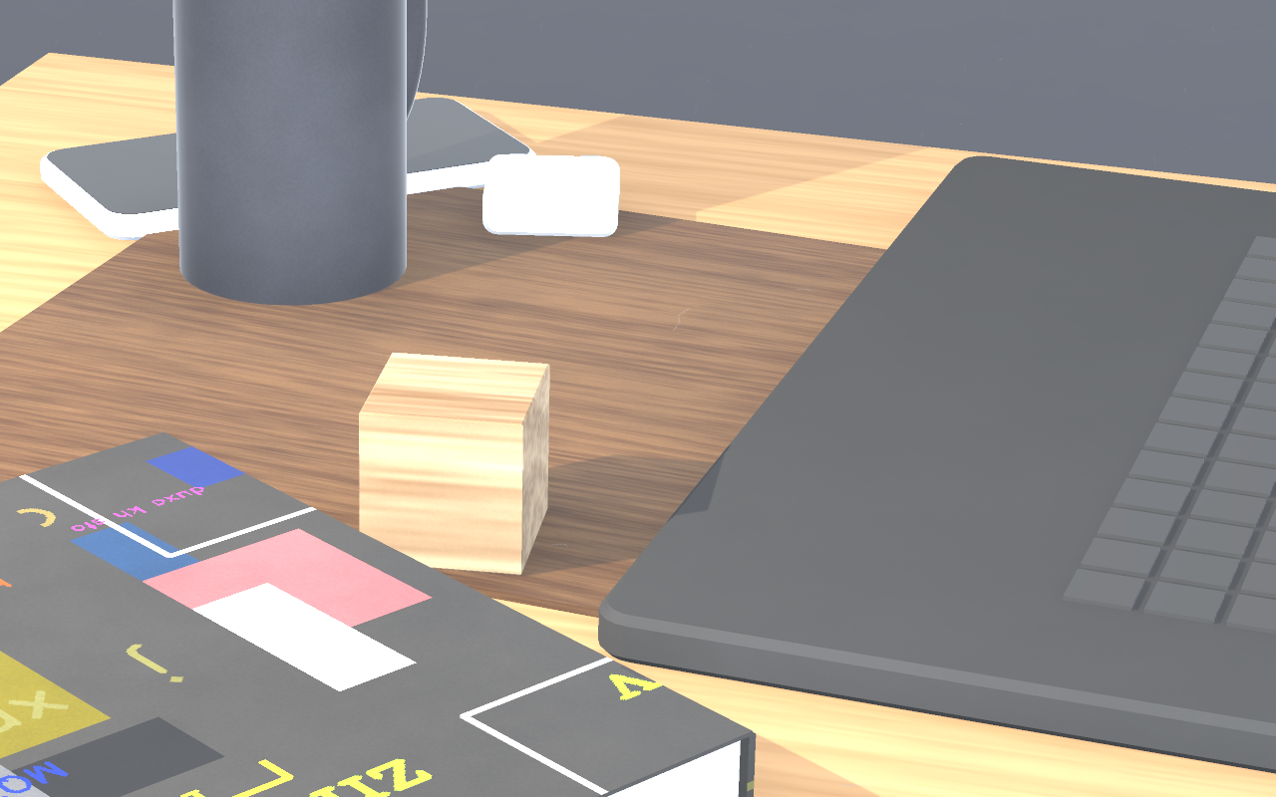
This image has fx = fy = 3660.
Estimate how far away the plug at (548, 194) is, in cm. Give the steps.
True size ≈ 4.0 cm
Edge pixels: (484, 193), (618, 196)
Size in the image = √((618 - 484)² + (196 - 193)²) = 134 px
Depth = focal length × true size / size in the image = 3660 × 4.0 / 134 = 109.3 cm
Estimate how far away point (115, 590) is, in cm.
81.7
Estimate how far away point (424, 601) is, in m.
0.816
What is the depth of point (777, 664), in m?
0.824
